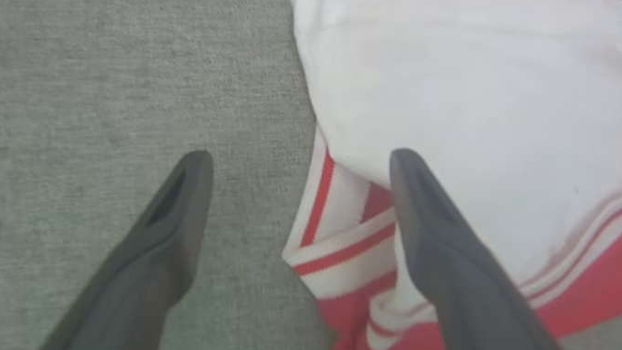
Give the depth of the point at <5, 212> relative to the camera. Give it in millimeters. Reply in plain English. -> Relative to the camera, the point at <5, 212> sits at a depth of 138mm.
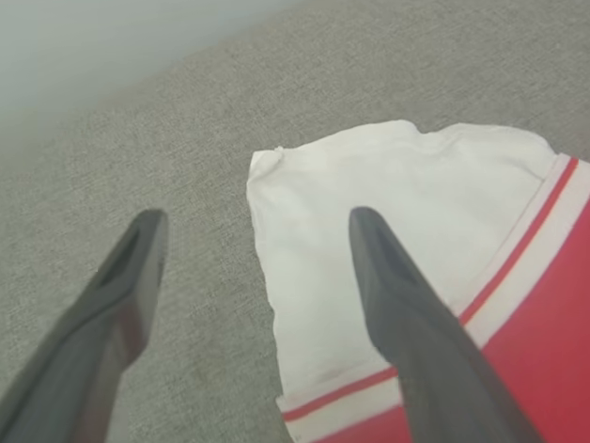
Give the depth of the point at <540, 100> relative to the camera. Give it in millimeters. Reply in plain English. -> Relative to the camera, the point at <540, 100> sits at a depth of 240mm.
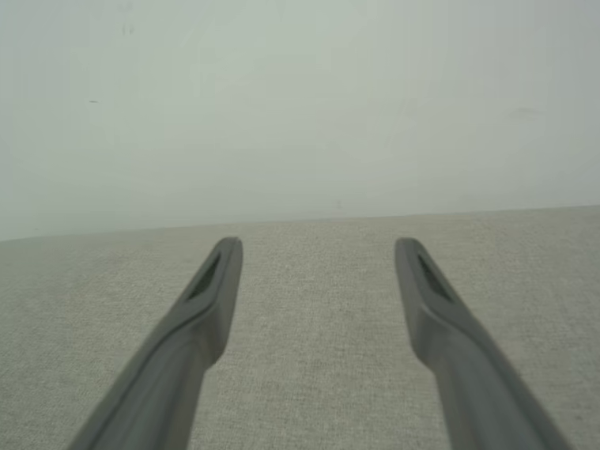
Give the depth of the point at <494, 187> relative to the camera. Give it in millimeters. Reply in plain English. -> Relative to the camera, the point at <494, 187> sits at a depth of 566mm.
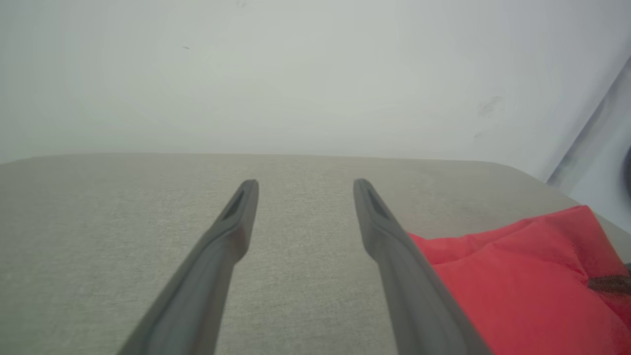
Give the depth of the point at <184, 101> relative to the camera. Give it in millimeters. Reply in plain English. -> Relative to the camera, the point at <184, 101> sits at a depth of 529mm.
